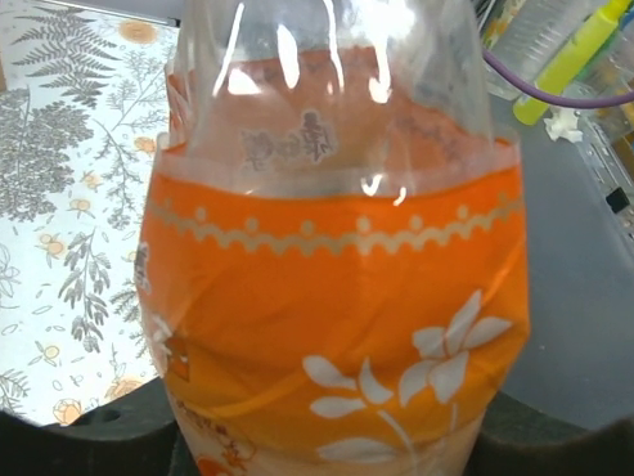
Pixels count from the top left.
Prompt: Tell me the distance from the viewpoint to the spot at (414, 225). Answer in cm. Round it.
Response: approximately 6 cm

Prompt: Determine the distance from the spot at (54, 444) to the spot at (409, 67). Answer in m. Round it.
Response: approximately 0.07 m

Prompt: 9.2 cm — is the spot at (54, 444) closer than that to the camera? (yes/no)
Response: yes

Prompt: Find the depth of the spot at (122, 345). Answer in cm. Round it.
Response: approximately 38 cm

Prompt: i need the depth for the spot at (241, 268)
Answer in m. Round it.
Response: approximately 0.06 m

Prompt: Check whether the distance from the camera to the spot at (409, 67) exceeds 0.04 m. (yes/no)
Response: yes

